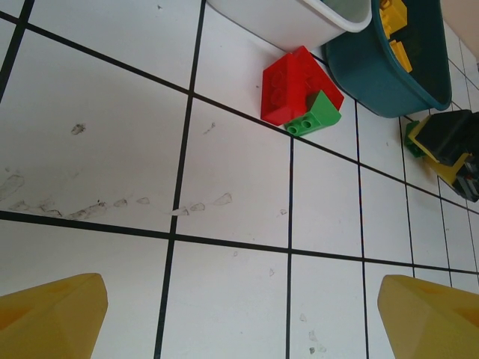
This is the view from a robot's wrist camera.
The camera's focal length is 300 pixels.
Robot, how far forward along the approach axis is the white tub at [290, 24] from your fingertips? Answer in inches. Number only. 7.8
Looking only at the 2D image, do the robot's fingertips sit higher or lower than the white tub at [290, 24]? lower
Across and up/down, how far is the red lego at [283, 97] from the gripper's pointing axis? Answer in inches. right: 1.3, up: 1.1
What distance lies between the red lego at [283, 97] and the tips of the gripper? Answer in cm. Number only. 16.8
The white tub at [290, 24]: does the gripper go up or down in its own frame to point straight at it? up
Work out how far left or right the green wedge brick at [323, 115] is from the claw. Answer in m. right: 0.068
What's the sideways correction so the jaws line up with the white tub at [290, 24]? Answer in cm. right: 3.9
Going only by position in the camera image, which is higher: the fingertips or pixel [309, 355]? the fingertips
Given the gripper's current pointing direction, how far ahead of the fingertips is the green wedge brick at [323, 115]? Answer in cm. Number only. 17.2
